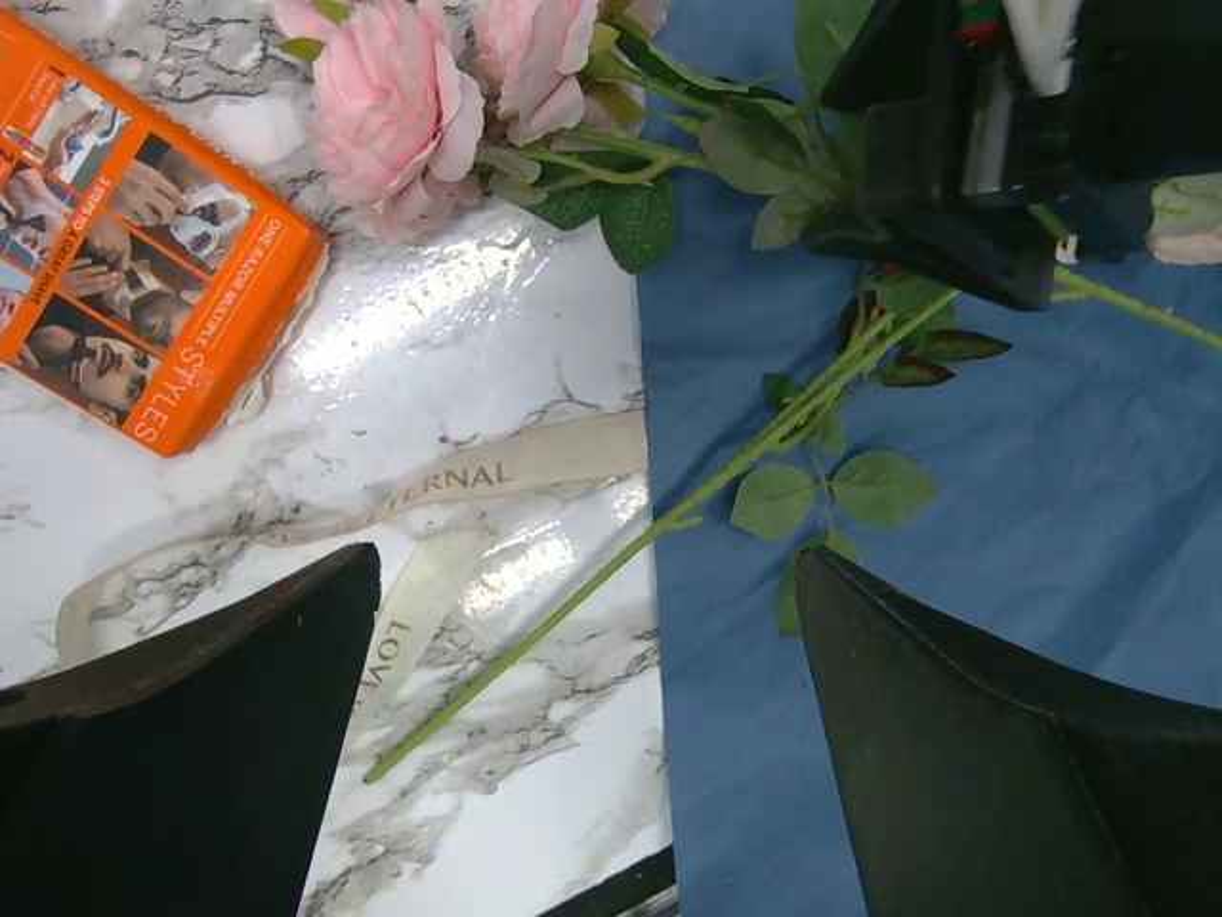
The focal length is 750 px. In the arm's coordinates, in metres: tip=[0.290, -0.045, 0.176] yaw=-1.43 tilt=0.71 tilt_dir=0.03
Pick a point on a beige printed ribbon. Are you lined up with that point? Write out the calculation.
Beige printed ribbon: pixel (592, 449)
Spot straight below the gripper: (562, 449)
Offset right in the picture ~ 0.012 m
Offset up in the picture ~ -0.001 m
Picture right, in the arm's axes = (cos(yaw), sin(yaw)) = (cos(-1.43), sin(-1.43)) = (0.140, -0.990)
Picture up, in the arm's axes = (-sin(yaw), cos(yaw)) = (0.990, 0.140)
Move = offset right * picture right + offset up * picture up = 0.012 * (0.140, -0.990) + (-0.001) * (0.990, 0.140) = (0.001, -0.012) m
Target = tip + move = (0.290, -0.045) + (0.001, -0.012) = (0.291, -0.057) m
Distance to move = sqrt(0.001**2 + (-0.012)**2) = 0.012 m
Lined up (within 0.02 m)? 0.012 < 0.02, so yes
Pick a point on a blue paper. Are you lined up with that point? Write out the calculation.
Blue paper: pixel (1072, 533)
Spot straight below the gripper: (562, 449)
Offset right in the picture ~ 0.232 m
Offset up in the picture ~ -0.044 m
Picture right, in the arm's axes = (cos(yaw), sin(yaw)) = (cos(-1.43), sin(-1.43)) = (0.140, -0.990)
Picture up, in the arm's axes = (-sin(yaw), cos(yaw)) = (0.990, 0.140)
Move = offset right * picture right + offset up * picture up = 0.232 * (0.140, -0.990) + (-0.044) * (0.990, 0.140) = (-0.011, -0.236) m
Target = tip + move = (0.290, -0.045) + (-0.011, -0.236) = (0.279, -0.281) m
Distance to move = sqrt((-0.011)**2 + (-0.236)**2) = 0.236 m
Lined up (within 0.02 m)? 0.236 >= 0.02, so no
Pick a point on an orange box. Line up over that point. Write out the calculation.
Orange box: pixel (155, 266)
Spot straight below the gripper: (562, 449)
Offset right in the picture ~ -0.139 m
Offset up in the picture ~ 0.069 m
Picture right, in the arm's axes = (cos(yaw), sin(yaw)) = (cos(-1.43), sin(-1.43)) = (0.140, -0.990)
Picture up, in the arm's axes = (-sin(yaw), cos(yaw)) = (0.990, 0.140)
Move = offset right * picture right + offset up * picture up = -0.139 * (0.140, -0.990) + 0.069 * (0.990, 0.140) = (0.049, 0.147) m
Target = tip + move = (0.290, -0.045) + (0.049, 0.147) = (0.339, 0.102) m
Distance to move = sqrt(0.049**2 + 0.147**2) = 0.155 m
Lined up to begin with (within 0.02 m)? 0.155 >= 0.02, so no
